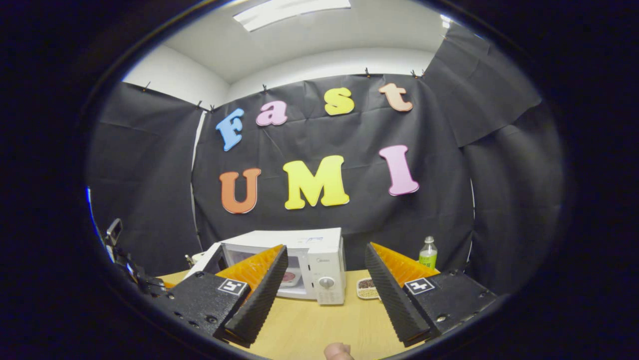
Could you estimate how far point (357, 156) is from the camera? 33.1 inches
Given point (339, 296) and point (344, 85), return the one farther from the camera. point (344, 85)
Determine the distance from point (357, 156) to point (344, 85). 24.6 inches
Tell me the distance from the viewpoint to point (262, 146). 37.0 inches
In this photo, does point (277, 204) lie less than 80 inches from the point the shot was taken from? yes
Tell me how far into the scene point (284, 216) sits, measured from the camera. 33.4 inches
